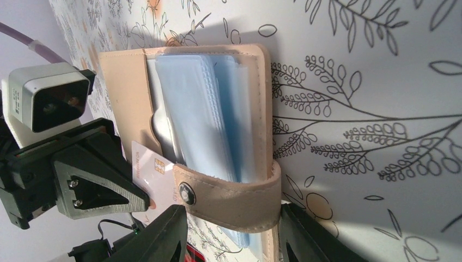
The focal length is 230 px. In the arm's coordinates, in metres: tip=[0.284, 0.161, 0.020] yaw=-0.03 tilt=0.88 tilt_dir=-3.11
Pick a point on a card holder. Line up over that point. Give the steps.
Card holder: pixel (239, 206)
Where the gripper would land: (236, 216)
Offset right in the image ≈ 0.007 m
Offset up in the image ≈ 0.012 m
Image right, in the arm's axes = (cos(yaw), sin(yaw)) = (cos(-0.03), sin(-0.03)) = (1.000, -0.030)
Image up, in the arm's axes = (-sin(yaw), cos(yaw)) = (0.030, 1.000)
Move = offset right × image right + offset up × image up = 0.007 × (1.000, -0.030) + 0.012 × (0.030, 1.000) = (0.007, 0.012) m
Target = tip + move = (0.284, 0.161) + (0.007, 0.012) = (0.291, 0.173) m
Distance to move = √(0.007² + 0.012²) = 0.014 m
Lined up already (within 0.02 m)? 0.014 < 0.02, so yes
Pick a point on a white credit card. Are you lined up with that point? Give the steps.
White credit card: pixel (153, 168)
Where the gripper would land: (236, 216)
Offset right in the image ≈ -0.086 m
Offset up in the image ≈ -0.024 m (as if seen from straight overhead; perspective puts the point's pixel above the landing spot)
Image right, in the arm's axes = (cos(yaw), sin(yaw)) = (cos(-0.03), sin(-0.03)) = (1.000, -0.030)
Image up, in the arm's axes = (-sin(yaw), cos(yaw)) = (0.030, 1.000)
Move = offset right × image right + offset up × image up = -0.086 × (1.000, -0.030) + (-0.024) × (0.030, 1.000) = (-0.087, -0.021) m
Target = tip + move = (0.284, 0.161) + (-0.087, -0.021) = (0.197, 0.140) m
Distance to move = √((-0.087)² + (-0.021)²) = 0.089 m
Lined up (within 0.02 m)? 0.089 ≥ 0.02, so no
